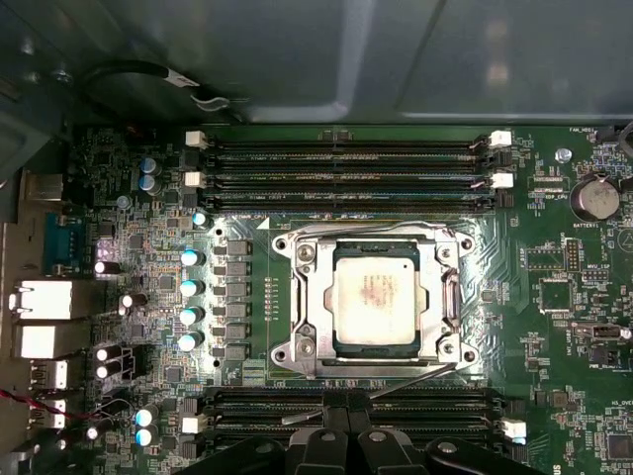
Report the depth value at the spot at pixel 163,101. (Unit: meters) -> Its depth is about 0.182 metres.
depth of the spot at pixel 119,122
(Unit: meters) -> The depth is 0.185 metres.
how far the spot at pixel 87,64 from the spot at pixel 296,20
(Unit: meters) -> Straight line: 0.084 metres.
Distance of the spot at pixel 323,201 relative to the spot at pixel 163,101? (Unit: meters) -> That's roughly 0.090 metres.
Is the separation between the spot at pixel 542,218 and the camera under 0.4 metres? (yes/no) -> Yes
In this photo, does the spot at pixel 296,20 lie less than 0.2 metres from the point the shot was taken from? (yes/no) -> Yes
